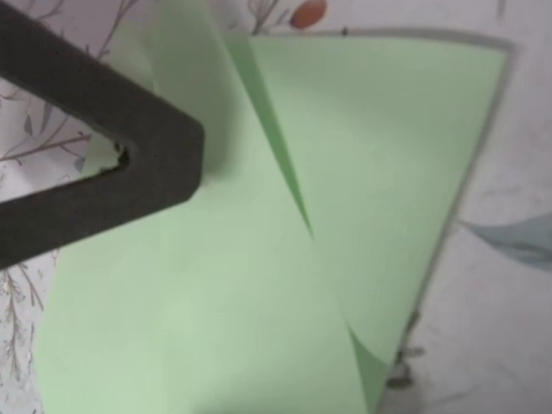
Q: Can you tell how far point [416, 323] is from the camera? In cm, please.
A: 8.2
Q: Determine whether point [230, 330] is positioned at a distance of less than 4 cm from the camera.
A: Nope.
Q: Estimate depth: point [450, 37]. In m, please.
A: 0.085
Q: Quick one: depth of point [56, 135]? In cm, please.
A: 13.0
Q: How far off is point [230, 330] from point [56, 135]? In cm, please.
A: 8.7
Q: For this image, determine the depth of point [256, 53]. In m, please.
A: 0.099
